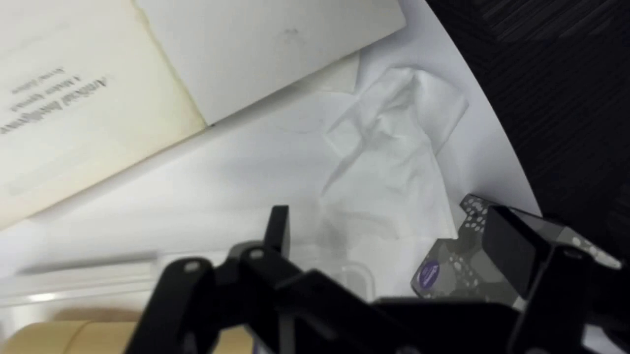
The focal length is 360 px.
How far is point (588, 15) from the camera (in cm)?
114.4
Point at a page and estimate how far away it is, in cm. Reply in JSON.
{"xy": [97, 106], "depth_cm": 28.1}
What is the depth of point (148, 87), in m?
0.284
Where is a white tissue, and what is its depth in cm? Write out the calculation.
Pixel: (384, 193)
Edges: (386, 238), (400, 68)
Size in pixels = √((400 - 386)² + (238 - 68)²) = 171 px
Actual size ≈ 16.6 cm
Depth = focal length × actual size / size in pixels = 360 × 16.6 / 171 = 34.9 cm
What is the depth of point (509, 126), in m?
1.174
